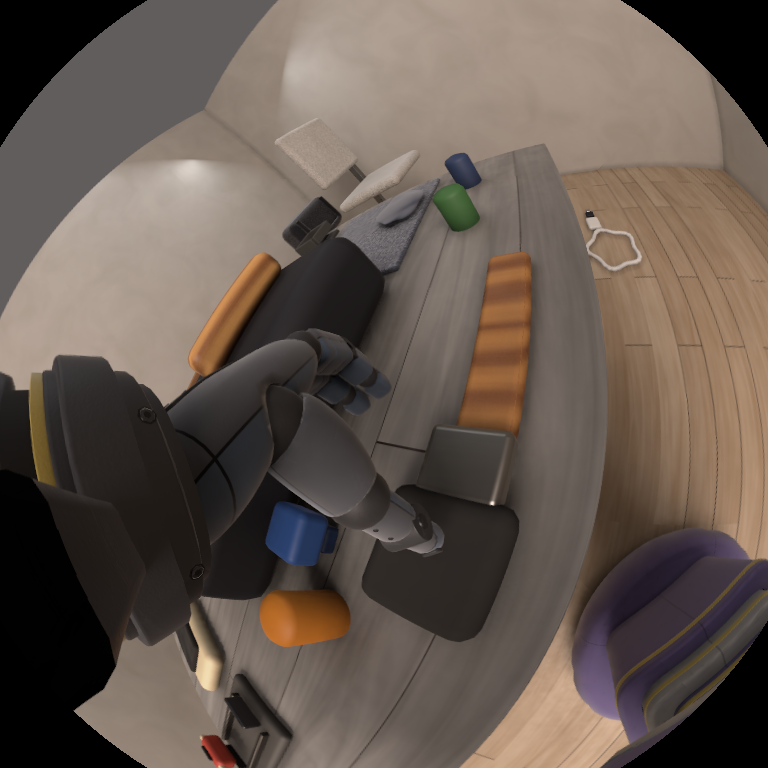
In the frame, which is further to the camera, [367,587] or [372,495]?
[367,587]

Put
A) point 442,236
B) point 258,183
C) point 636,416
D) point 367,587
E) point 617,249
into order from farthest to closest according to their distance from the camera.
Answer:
1. point 258,183
2. point 617,249
3. point 636,416
4. point 442,236
5. point 367,587

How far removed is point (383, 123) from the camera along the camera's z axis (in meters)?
1.464

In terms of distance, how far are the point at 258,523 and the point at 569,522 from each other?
0.264 metres

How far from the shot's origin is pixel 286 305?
0.273 metres

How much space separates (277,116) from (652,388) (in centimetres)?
320.4

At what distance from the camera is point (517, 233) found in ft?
0.916

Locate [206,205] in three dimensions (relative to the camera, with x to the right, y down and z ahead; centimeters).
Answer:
(-154.5, -155.4, 164.9)

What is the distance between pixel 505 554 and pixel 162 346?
227.1 centimetres

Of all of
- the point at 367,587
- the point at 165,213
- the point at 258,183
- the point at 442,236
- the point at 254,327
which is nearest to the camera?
the point at 367,587

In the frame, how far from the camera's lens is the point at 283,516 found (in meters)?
0.204

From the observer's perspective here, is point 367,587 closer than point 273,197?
Yes

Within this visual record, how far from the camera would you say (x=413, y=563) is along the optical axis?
0.136 meters

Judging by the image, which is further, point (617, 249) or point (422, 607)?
point (617, 249)

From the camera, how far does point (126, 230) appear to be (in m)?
1.169

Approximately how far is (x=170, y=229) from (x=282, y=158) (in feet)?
4.360

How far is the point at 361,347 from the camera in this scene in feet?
1.168

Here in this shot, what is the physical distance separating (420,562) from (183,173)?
2.935 metres

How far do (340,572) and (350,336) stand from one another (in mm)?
254

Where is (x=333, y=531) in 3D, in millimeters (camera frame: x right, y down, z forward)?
(-47, 138, 226)

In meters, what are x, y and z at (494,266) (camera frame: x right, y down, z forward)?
(0.116, -0.124, 0.252)

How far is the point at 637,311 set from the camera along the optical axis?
0.728 metres

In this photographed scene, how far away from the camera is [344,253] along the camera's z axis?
30.7cm
